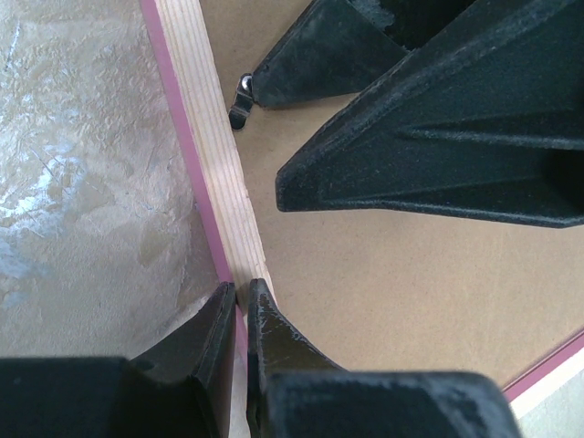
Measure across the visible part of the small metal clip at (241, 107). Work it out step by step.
True size ≈ 2.2 cm
Edges: (234, 130), (251, 75)
Apparent size = √((251 − 234)² + (130 − 75)²) = 58 px
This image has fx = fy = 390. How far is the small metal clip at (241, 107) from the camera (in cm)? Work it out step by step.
Distance = focal length × true size / apparent size = 390 × 2.2 / 58 = 14.8 cm
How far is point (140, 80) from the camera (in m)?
0.145
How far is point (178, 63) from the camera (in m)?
0.139
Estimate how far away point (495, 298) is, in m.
0.236
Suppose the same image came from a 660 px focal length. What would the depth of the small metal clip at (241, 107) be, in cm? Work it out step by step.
Distance = focal length × true size / apparent size = 660 × 2.2 / 58 = 25.0 cm
